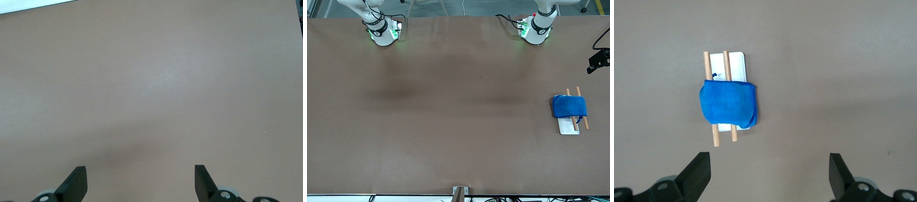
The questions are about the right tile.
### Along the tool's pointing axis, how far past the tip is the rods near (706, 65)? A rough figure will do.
34 centimeters from the fingertips.

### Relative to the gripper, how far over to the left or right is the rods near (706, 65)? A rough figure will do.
18 centimeters left, roughly.

